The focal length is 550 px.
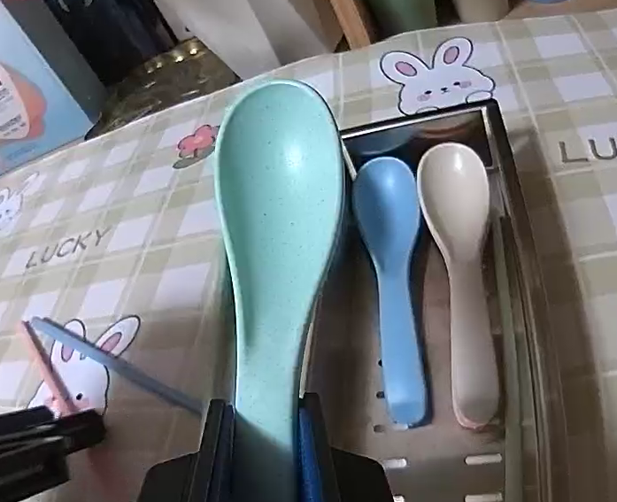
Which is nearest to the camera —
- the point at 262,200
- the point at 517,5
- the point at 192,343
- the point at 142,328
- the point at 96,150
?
the point at 262,200

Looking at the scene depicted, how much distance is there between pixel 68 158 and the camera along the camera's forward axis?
541mm

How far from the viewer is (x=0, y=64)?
56.3 centimetres

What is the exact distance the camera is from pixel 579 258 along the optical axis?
0.231 m

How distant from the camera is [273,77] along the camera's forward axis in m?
0.457

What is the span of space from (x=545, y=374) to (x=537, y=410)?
0.012 m

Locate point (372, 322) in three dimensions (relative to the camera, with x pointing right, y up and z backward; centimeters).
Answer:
(3.0, -3.3, -25.1)

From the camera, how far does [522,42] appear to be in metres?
0.372

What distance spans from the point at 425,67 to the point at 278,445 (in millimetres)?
342

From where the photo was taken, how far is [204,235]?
348 mm

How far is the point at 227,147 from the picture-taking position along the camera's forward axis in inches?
6.54

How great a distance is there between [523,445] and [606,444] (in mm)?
33

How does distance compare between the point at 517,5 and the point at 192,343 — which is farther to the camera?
the point at 517,5

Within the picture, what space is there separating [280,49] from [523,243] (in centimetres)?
34.3

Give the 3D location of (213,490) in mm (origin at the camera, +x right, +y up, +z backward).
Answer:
(-16, -41, -86)

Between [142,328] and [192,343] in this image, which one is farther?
[142,328]

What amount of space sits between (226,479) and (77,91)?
2.071 ft

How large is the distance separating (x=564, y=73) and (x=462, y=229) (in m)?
0.173

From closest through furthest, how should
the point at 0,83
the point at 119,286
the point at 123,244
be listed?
the point at 119,286, the point at 123,244, the point at 0,83

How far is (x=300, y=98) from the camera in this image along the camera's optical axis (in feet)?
0.543

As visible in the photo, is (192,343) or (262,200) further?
(192,343)

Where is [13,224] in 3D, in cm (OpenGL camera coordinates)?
(-29.2, 3.0, -48.9)

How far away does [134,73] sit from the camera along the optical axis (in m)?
0.708
